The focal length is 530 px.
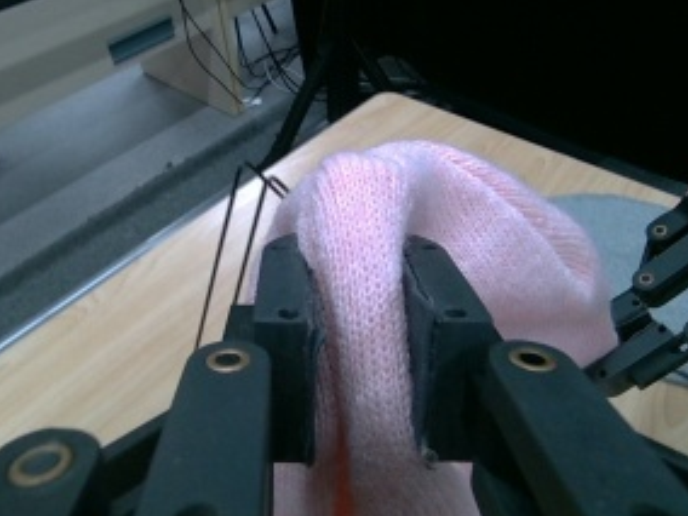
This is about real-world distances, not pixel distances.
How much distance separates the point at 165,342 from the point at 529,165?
0.449m

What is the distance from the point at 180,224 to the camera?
1.431 metres

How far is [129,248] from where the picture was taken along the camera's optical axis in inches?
54.06

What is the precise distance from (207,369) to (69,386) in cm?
44.1

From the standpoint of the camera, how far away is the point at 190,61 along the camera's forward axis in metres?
1.747

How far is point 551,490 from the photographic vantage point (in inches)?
2.15

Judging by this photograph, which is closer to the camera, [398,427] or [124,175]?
[398,427]

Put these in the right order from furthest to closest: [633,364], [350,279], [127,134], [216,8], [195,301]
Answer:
[127,134]
[216,8]
[195,301]
[633,364]
[350,279]

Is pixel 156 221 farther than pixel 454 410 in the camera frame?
Yes

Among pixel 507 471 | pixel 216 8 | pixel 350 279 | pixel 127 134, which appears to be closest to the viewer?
pixel 507 471

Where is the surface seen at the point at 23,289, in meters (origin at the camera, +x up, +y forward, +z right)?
(-0.082, 1.277, -0.825)

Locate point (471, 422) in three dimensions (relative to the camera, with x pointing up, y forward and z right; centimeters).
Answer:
(-2.4, 7.9, 1.8)

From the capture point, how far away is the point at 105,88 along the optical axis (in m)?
1.943

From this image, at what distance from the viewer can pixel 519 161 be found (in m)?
0.634

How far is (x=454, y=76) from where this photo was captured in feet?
5.365

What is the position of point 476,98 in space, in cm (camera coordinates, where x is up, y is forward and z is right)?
(48.6, 162.6, 39.6)

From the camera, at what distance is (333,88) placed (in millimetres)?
1592

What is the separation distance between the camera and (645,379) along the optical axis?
0.212 metres

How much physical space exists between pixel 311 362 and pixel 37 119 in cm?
211.9

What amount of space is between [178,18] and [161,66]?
0.476m

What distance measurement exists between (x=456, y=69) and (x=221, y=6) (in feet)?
2.419
